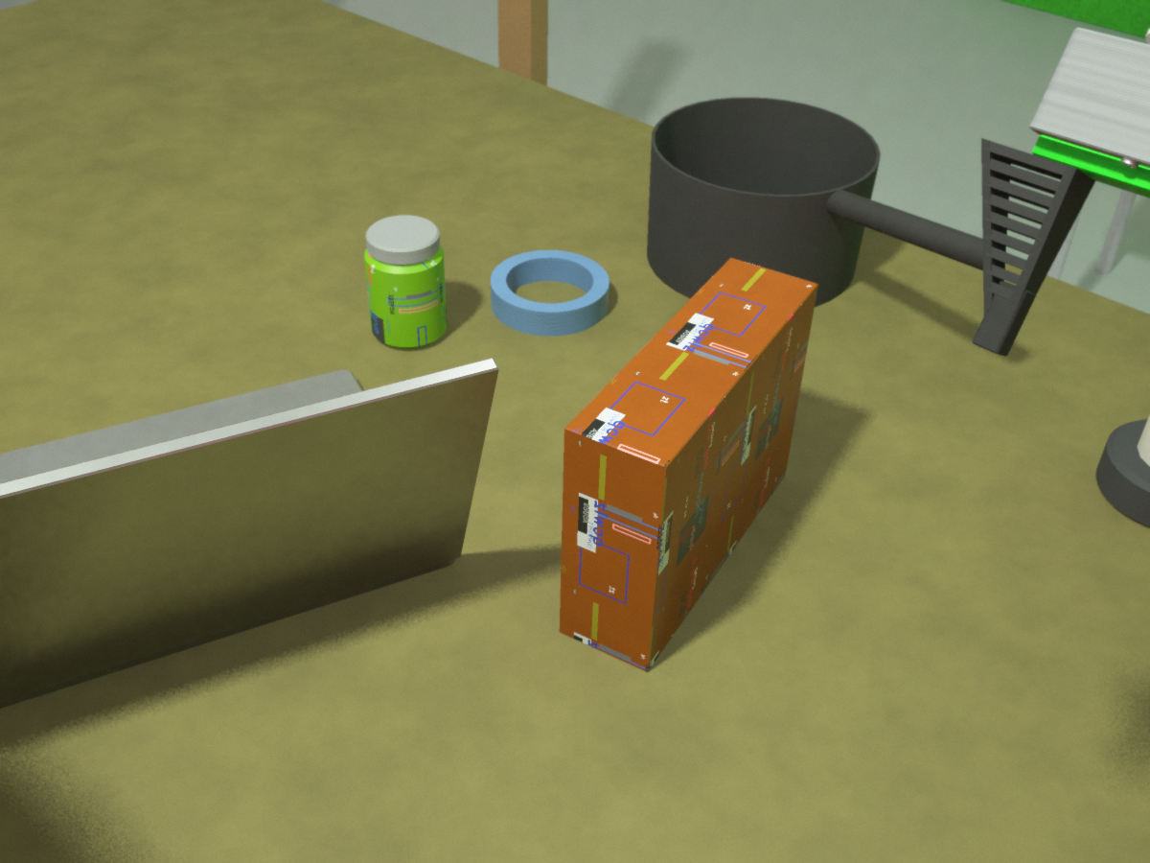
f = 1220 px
Question: Tell me which of the box near (679,459) and the pot near (768,222) sits nearer to the lens. Reply in plain English.
Answer: Between the pot near (768,222) and the box near (679,459), the nearer to the camera turns out to be the box.

Question: Need depth of the laptop near (229,518) from the camera. Use millimetres. Reply in plain English.
Answer: Along the camera's viewing axis, the laptop near (229,518) is 645 mm out.

Question: pixel (721,110) vs pixel (144,541), which is further away
Reply in plain English.
Answer: Of pixel (721,110) and pixel (144,541), the more remote from the camera is pixel (721,110).

Question: Pixel (91,605): more than 500 mm from the lens or not?
Answer: Yep

Question: Depth to pixel (218,481), please. Use millimetres. Reply in plain English.
Answer: From the lens, pixel (218,481) is about 612 mm away.

Question: Straight-line distance, the box near (679,459) to pixel (144,541) in millimetres? Reply in plain English.
Answer: Measured in 3D, the distance from the box near (679,459) to pixel (144,541) is 283 mm.

Question: Give the depth of pixel (760,790) relative to the camera. Use millimetres. Reply in plain English.
Answer: Along the camera's viewing axis, pixel (760,790) is 680 mm out.

Question: distance from camera to pixel (426,53) in millimetres? Reply in plain English.
Answer: The depth at pixel (426,53) is 1519 mm.

